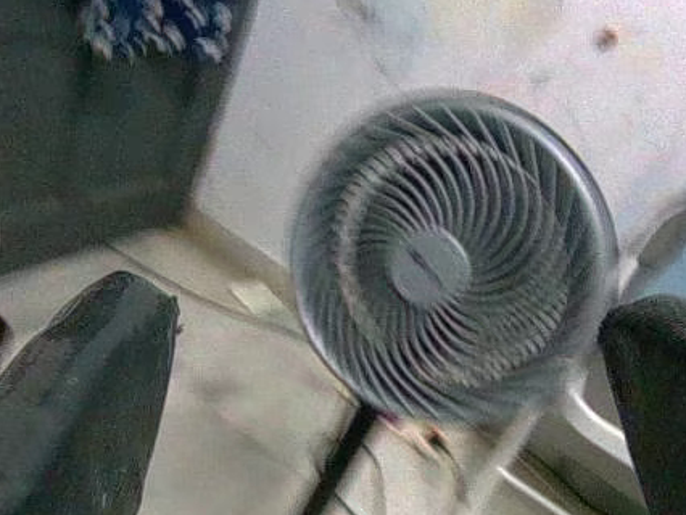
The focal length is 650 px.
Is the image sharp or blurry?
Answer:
Blurry and grainy
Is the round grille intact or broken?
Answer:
Intact
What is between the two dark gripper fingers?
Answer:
A grey fan
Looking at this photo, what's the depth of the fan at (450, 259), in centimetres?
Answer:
51
